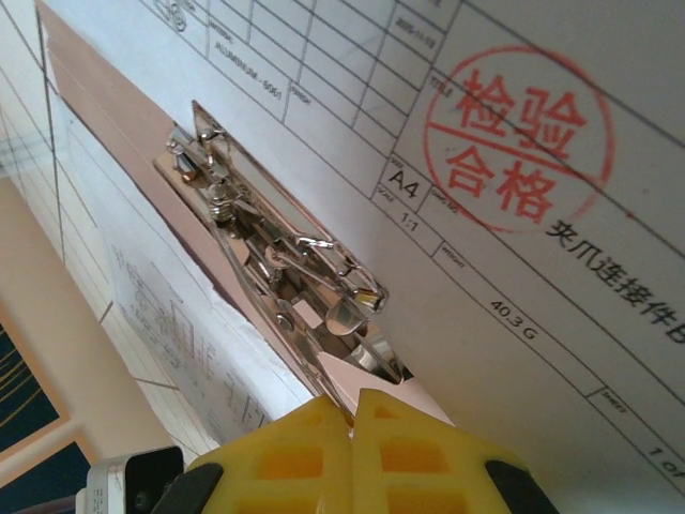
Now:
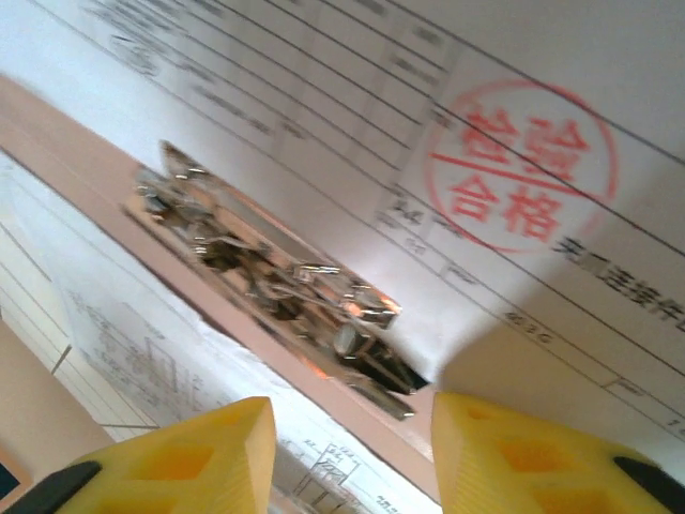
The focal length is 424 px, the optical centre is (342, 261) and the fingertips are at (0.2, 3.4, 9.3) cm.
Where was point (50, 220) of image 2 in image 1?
[99, 174]
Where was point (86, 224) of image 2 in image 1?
[125, 180]
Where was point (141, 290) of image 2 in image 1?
[166, 252]
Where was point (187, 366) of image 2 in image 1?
[202, 334]
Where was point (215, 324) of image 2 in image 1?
[225, 295]
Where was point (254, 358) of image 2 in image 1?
[256, 333]
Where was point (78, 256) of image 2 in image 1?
[119, 212]
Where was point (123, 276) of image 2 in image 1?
[152, 236]
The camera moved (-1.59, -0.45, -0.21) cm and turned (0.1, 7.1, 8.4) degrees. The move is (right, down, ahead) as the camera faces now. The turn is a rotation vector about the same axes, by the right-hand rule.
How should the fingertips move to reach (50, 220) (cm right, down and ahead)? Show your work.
Match in image 1: (99, 174)
Lens distortion: small
Without the rotation = (99, 174) rotated by (-0.1, -7.1, -8.4) degrees = (12, 211)
Disparity in x = 12 − 50 = -38 px
Pixels from centre = 12 − 342 = -330 px
Depth = (focal length × move right − pixels from centre × move ahead) / disparity = (424 × (-1.59) − (-330) × (-0.21)) / (-38) = (-674.16 − 69.3) / (-38) = -743.46 / (-38) = 19.6 cm
Right of the camera = (x − centre x) × depth / focal length = (50 − 342) × 19.6 / 424 = -13.5 cm
Down from the camera = (y − centre y) × depth / focal length = (220 − 261) × 19.6 / 424 = -1.9 cm
From the fingertips = (right, down, depth) − fingertips = (-13.5, -1.9, 19.6) − (0.2, 3.4, 9.3) = (-13.7, -5.3, 10.3) cm
Between the fingers? no
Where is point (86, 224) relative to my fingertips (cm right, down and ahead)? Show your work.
Match in image 1: (125, 180)
Lens distortion: small
Without the rotation = (125, 180) rotated by (-0.1, -7.1, -8.4) degrees = (43, 214)
Disparity in x = 43 − 86 = -43 px
Pixels from centre = 43 − 342 = -299 px
Depth = (focal length × move right − pixels from centre × move ahead) / disparity = (424 × (-1.59) − (-299) × (-0.21)) / (-43) = (-674.16 − 62.79) / (-43) = -736.95 / (-43) = 17.1 cm
Right of the camera = (x − centre x) × depth / focal length = (86 − 342) × 17.1 / 424 = -10.3 cm
Down from the camera = (y − centre y) × depth / focal length = (224 − 261) × 17.1 / 424 = -1.5 cm
From the fingertips = (right, down, depth) − fingertips = (-10.3, -1.5, 17.1) − (0.2, 3.4, 9.3) = (-10.5, -4.9, 7.8) cm
Between the fingers? no
